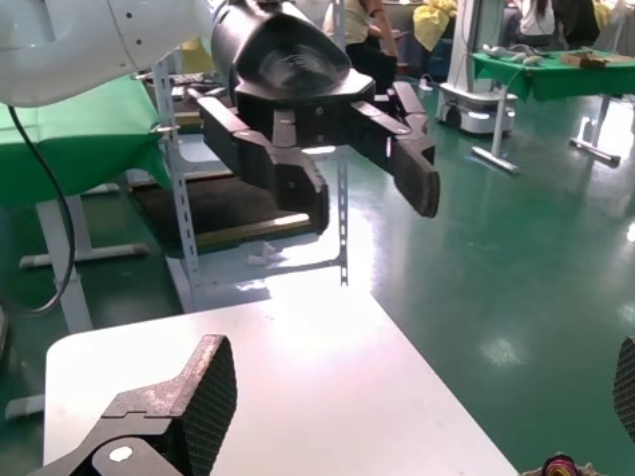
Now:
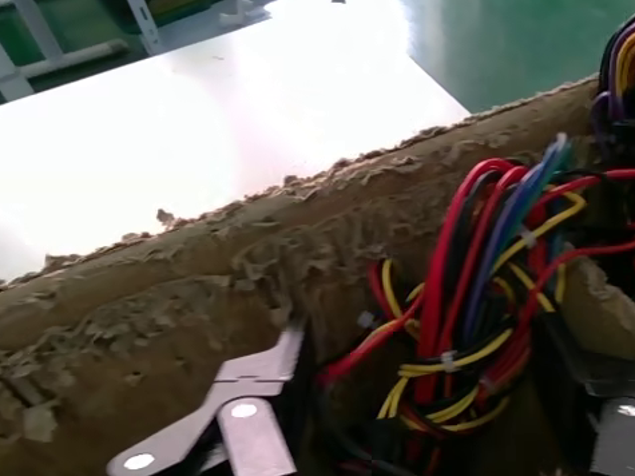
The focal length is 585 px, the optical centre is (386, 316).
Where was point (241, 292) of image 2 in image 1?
out of view
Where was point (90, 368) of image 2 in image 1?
out of view
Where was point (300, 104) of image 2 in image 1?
[331, 369]
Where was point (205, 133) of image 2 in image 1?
[260, 380]
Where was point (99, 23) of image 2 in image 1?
[125, 226]
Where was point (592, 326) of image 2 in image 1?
out of view
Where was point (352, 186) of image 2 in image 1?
out of view
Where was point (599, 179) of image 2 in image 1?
out of view
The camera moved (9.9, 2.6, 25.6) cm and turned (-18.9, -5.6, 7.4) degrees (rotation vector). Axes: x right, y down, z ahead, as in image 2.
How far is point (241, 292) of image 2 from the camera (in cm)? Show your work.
Same point in image 1: out of view, so can't triangulate
Depth by eye: about 16.8 cm
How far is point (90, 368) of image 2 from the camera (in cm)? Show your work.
Same point in image 1: out of view, so can't triangulate
Depth by eye: about 16.3 cm
